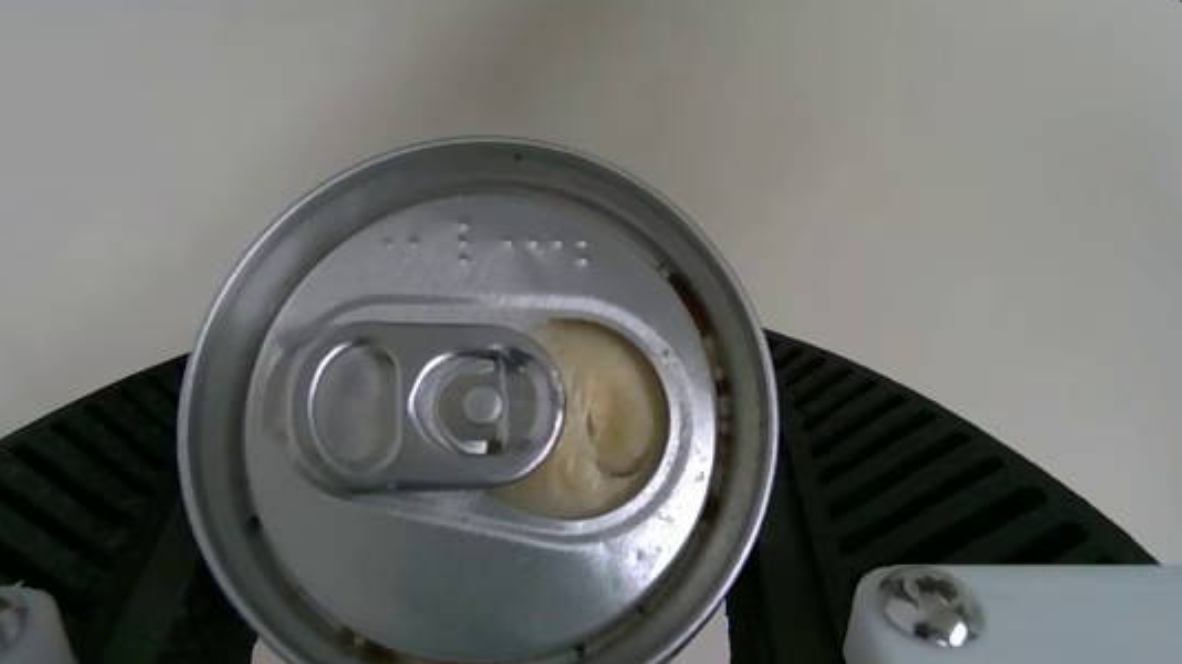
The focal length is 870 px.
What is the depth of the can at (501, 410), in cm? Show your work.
Physical size ≈ 6.3 cm
Opposite edges: (269, 643), (690, 222)
Size in the image = √((690 − 269)² + (643 − 222)²) = 595 px
Distance from the camera = focal length × physical size / size in the image = 870 × 6.3 / 595 = 9.2 cm
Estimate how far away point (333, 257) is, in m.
0.097
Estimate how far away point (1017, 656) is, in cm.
6.4
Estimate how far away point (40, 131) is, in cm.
28.9
